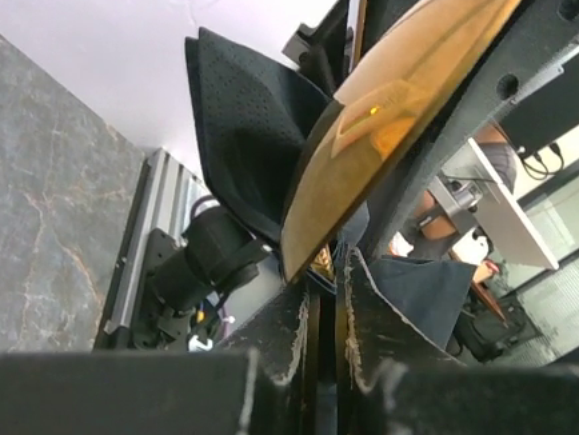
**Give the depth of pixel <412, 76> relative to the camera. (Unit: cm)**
9.3 cm.

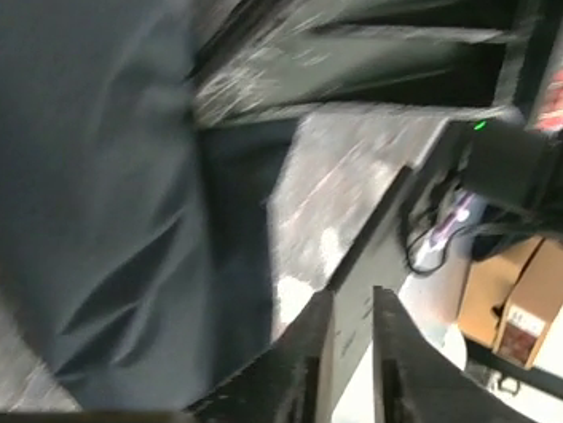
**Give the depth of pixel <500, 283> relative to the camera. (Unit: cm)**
76.6 cm.

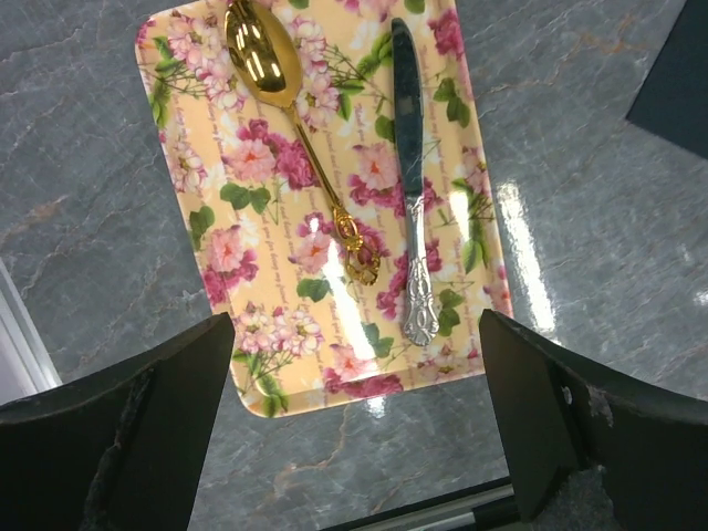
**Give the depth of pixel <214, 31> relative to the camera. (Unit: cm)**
29.5 cm.

